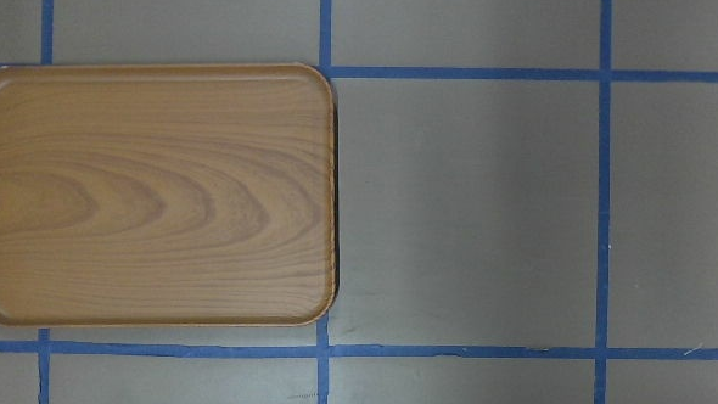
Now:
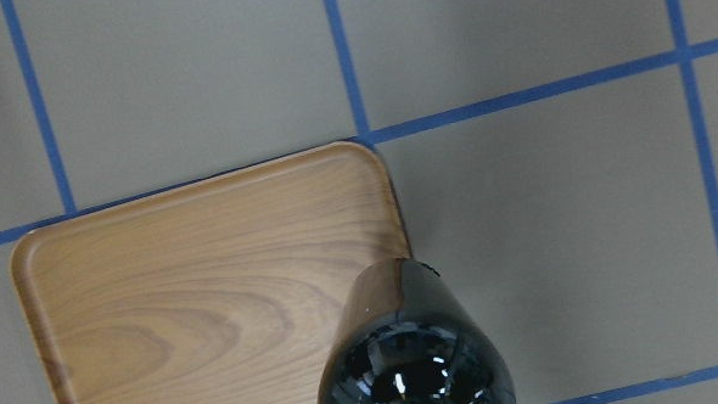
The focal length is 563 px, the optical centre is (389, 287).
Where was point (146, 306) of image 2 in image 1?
[86, 162]
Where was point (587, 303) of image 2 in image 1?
[477, 263]
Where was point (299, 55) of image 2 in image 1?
out of view
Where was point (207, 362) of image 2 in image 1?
[126, 228]
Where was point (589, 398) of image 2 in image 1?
[460, 350]
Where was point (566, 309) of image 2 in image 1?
[458, 264]
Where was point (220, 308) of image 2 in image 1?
[153, 182]
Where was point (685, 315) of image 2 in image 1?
[559, 296]
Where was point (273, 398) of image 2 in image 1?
[176, 277]
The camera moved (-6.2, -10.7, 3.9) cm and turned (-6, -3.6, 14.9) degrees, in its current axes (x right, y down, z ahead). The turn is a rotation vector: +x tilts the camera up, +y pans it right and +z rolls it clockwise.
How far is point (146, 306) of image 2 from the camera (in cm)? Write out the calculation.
In image 1: (86, 162)
Lens distortion: small
Without the rotation = (86, 162) rotated by (6, 3.6, -14.9) degrees = (95, 182)
Disparity in y = 182 − 306 = -124 px
Pixels from centre = 182 − 287 = -105 px
Depth = (focal length × move down − pixels from centre × move ahead) / disparity = (563 × (-10.7) − (-105) × 3.9) / (-124) = (-6024.1 − (-409.5)) / (-124) = -5614.6 / (-124) = 45.3 cm
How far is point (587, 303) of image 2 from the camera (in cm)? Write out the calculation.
In image 1: (477, 263)
Lens distortion: small
Without the rotation = (477, 263) rotated by (6, 3.6, -14.9) degrees = (497, 176)
Disparity in y = 176 − 303 = -127 px
Pixels from centre = 176 − 287 = -111 px
Depth = (focal length × move down − pixels from centre × move ahead) / disparity = (563 × (-10.7) − (-111) × 3.9) / (-127) = (-6024.1 − (-432.9)) / (-127) = -5591.2 / (-127) = 44.0 cm
